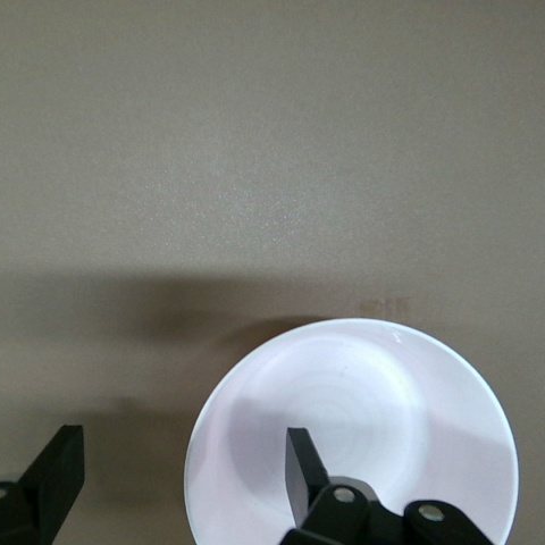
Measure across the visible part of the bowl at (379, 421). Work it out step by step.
Real size ≈ 11.5 cm
Edge pixels: (192, 432), (511, 432)
Size in pixels = 511 − 192 = 319 px
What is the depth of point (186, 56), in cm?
18.8
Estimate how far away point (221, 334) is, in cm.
19.8
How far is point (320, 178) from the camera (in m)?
0.191
